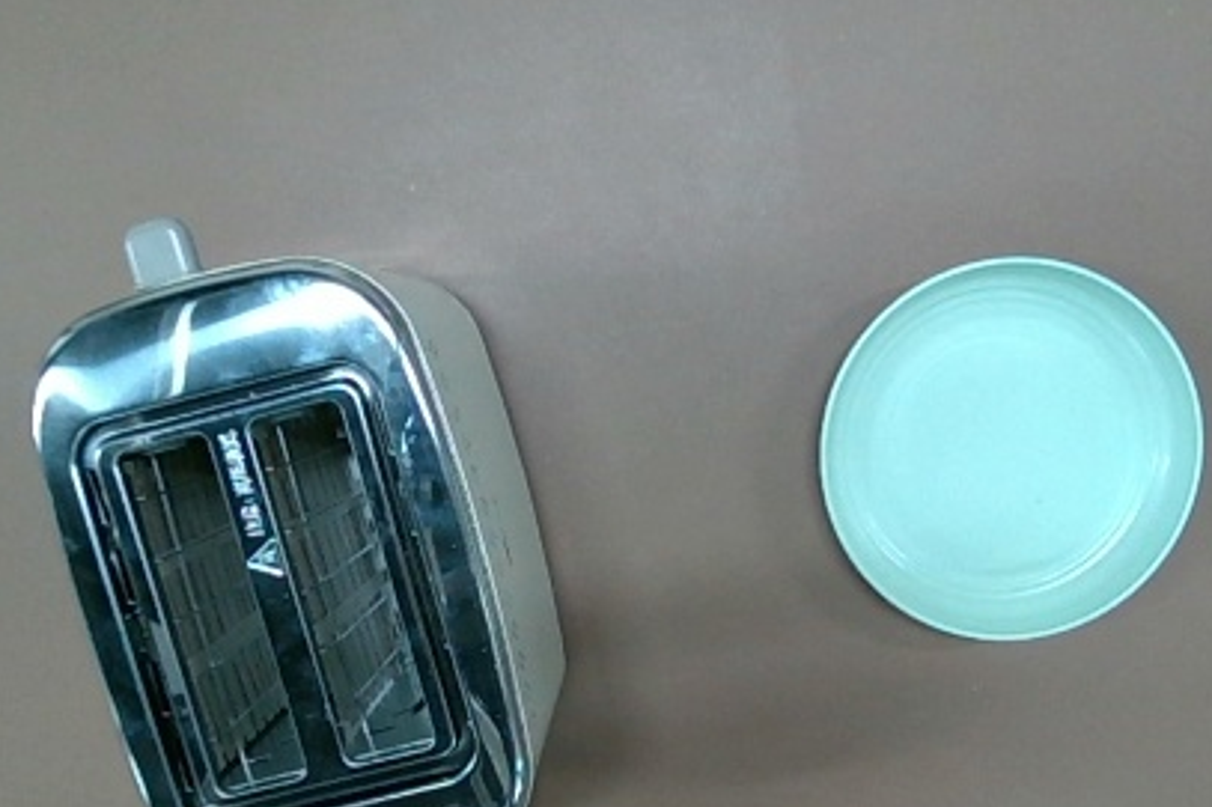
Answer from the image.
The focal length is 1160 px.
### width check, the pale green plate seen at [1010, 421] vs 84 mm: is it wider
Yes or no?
Yes

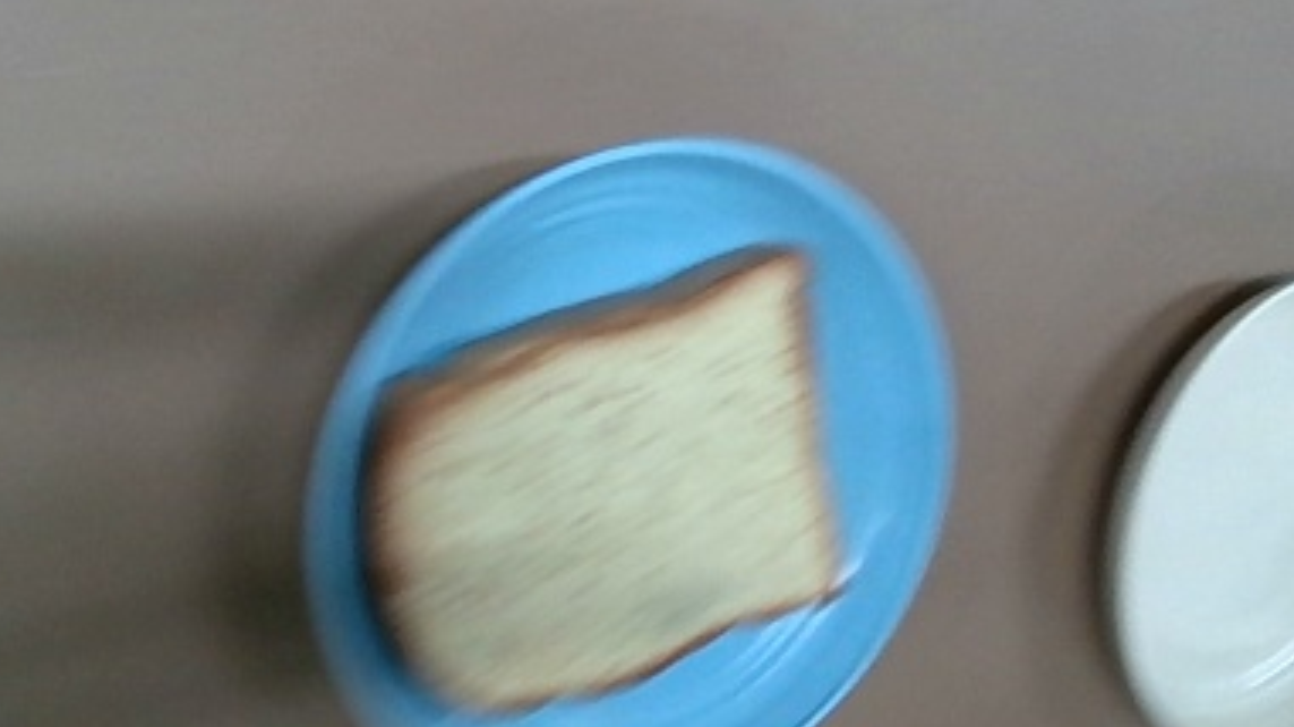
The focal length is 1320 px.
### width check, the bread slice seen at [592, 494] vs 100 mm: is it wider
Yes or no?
Yes

